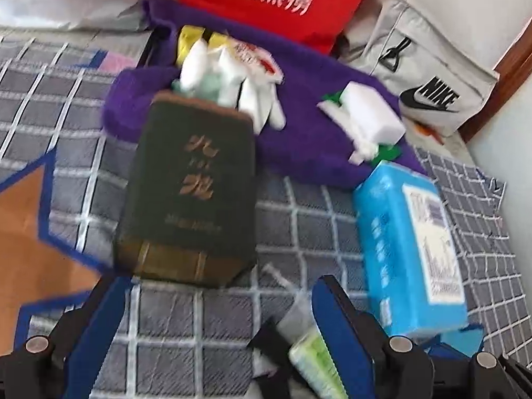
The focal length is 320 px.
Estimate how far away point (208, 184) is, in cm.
19.1
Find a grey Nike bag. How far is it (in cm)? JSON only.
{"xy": [424, 79], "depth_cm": 40.9}
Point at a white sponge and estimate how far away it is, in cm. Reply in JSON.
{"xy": [374, 110], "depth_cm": 34.3}
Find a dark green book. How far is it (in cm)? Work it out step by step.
Location: (193, 194)
Edge pixels: (128, 178), (255, 206)
Size in the image = sqrt((255 - 128)**2 + (206 - 178)**2) = 130 px
True size ~ 7.7 cm
Depth = focal length * true size / size in the image = 320 * 7.7 / 130 = 19.0 cm
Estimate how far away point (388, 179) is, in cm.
26.6
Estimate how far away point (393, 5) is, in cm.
35.7
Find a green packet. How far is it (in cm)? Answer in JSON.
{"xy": [321, 367], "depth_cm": 18.6}
